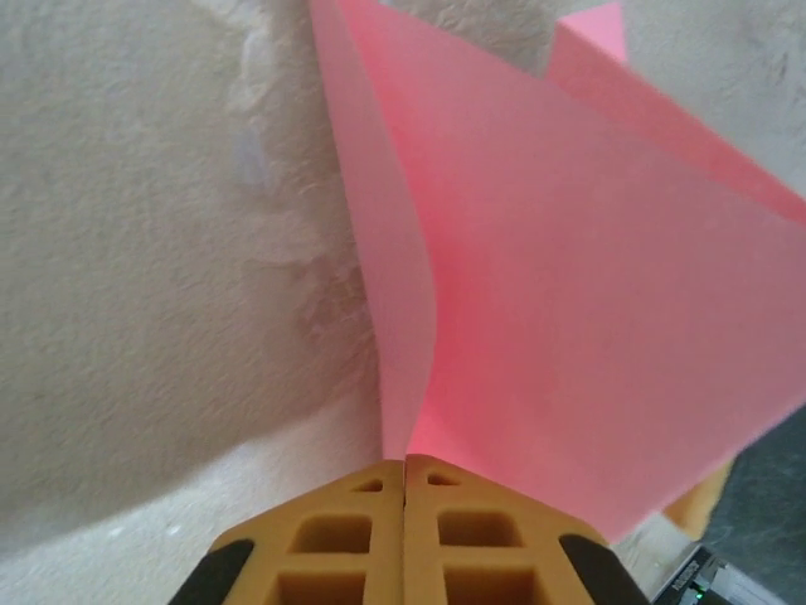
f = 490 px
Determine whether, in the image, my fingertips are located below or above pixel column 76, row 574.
In the image, the fingertips are above pixel column 76, row 574.
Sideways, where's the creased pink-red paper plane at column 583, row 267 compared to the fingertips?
3 cm to the right, roughly.
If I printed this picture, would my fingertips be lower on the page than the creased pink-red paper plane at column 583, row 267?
Yes.
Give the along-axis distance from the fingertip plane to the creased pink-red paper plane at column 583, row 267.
About 2 cm.
